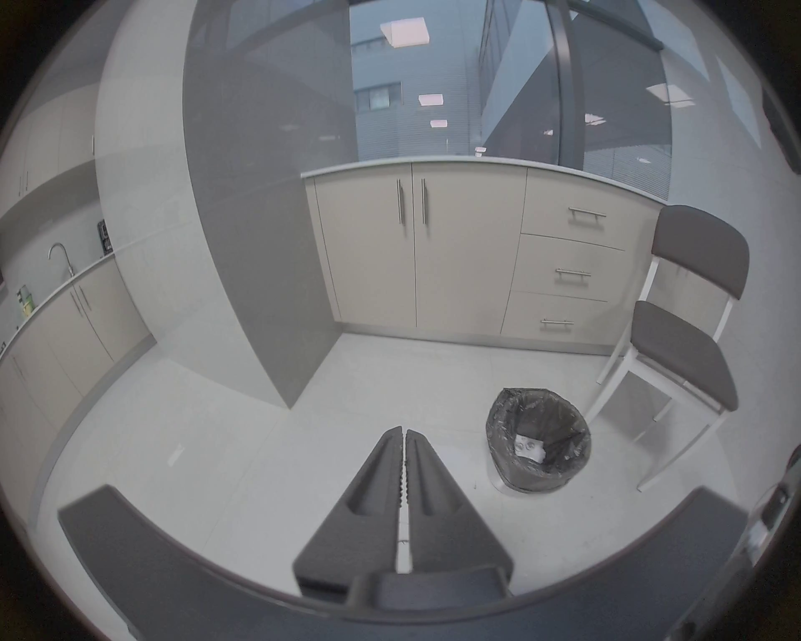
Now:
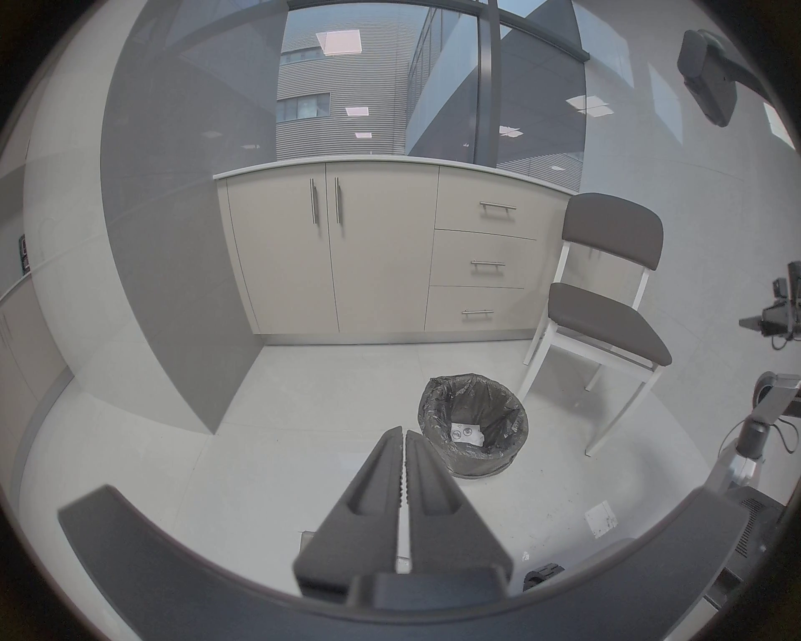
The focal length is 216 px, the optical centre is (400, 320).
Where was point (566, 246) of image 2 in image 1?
[655, 261]
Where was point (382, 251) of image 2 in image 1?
[466, 253]
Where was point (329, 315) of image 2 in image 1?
[408, 311]
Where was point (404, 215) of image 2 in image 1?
[491, 218]
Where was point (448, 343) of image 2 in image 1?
[522, 350]
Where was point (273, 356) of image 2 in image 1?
[351, 343]
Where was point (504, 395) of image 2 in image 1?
[573, 416]
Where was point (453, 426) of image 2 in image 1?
[517, 438]
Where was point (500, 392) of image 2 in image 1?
[569, 413]
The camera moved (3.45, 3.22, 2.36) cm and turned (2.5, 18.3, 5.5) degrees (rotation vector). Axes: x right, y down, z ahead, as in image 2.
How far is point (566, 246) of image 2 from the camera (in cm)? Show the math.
Same point in image 1: (655, 261)
Lens distortion: too large to triangulate
Depth ≈ 66.5 cm
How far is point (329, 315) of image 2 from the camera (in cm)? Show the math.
Same point in image 1: (408, 311)
Lens distortion: small
Corrected for the turn = (408, 311) rotated by (-2.5, -18.3, -5.5) degrees = (337, 323)
Disparity in x = 337 − 329 = 8 px, too small to triangulate
Depth ≈ 87.9 cm
